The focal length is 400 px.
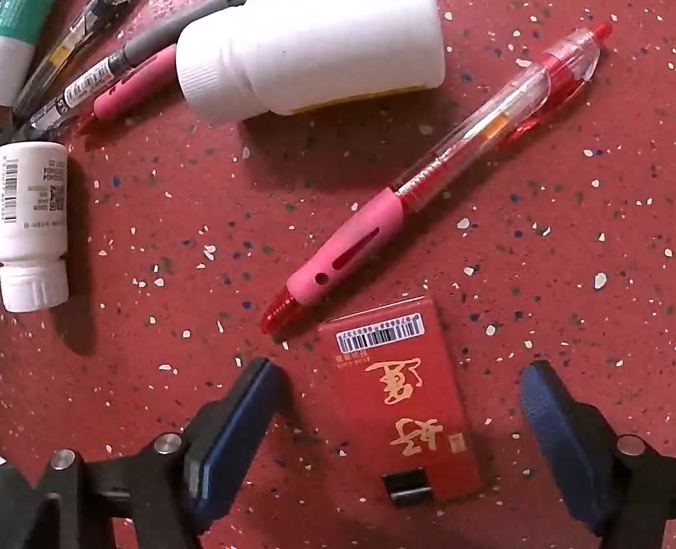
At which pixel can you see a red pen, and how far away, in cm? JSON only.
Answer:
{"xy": [435, 174], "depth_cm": 11.0}

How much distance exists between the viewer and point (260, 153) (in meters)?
0.127

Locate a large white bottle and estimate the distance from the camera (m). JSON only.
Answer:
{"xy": [313, 43], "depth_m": 0.083}

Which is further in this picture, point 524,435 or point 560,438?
point 524,435

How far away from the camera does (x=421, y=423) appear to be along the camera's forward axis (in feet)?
0.414

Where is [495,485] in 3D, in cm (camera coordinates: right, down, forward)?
(6.0, 8.7, 13.5)

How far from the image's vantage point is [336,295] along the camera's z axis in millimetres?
130

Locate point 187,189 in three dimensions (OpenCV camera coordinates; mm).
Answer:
(-55, -30, 133)

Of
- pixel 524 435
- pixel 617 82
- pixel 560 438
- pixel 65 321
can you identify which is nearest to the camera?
pixel 560 438

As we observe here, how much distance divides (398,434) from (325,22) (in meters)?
0.127

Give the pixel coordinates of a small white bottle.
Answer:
(28, 226)

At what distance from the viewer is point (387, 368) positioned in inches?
4.91

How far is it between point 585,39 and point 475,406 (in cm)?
13.5

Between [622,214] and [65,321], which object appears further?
[65,321]

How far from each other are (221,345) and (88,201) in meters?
0.084

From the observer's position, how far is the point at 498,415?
0.129 m

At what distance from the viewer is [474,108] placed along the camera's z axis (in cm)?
11.3

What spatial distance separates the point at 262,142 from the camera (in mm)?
126

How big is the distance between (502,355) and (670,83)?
12.5cm

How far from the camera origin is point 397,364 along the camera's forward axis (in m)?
0.124
